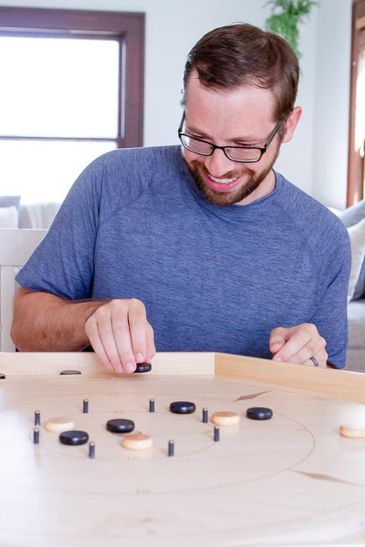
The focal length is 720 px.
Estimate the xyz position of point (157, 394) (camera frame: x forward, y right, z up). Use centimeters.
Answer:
(104, -4, -17)

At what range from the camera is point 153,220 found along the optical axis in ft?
4.98

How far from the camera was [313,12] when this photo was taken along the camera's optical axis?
4828 millimetres

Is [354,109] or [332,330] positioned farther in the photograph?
[354,109]

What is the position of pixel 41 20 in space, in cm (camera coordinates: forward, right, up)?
(461, -90, 161)

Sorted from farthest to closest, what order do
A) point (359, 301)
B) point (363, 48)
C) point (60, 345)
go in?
1. point (363, 48)
2. point (359, 301)
3. point (60, 345)

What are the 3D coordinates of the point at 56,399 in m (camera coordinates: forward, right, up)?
(0.99, -0.17, -0.17)

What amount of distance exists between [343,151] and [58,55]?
1.93 metres

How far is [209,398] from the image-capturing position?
1027 millimetres

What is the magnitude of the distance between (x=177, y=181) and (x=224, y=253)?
0.19 meters

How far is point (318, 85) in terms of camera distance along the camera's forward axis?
4.80 meters

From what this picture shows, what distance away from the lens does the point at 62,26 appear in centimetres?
463

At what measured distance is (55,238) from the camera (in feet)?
4.91

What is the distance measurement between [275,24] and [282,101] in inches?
139

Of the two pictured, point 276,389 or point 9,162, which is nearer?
point 276,389

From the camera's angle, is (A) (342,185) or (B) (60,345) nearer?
(B) (60,345)

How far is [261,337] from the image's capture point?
151 centimetres

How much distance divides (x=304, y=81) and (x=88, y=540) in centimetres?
468

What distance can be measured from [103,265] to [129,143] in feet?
11.2

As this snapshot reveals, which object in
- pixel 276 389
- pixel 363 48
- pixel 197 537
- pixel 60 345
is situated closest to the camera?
pixel 197 537

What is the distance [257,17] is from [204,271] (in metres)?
3.75

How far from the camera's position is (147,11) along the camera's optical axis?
474 cm

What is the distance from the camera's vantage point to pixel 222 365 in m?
1.19
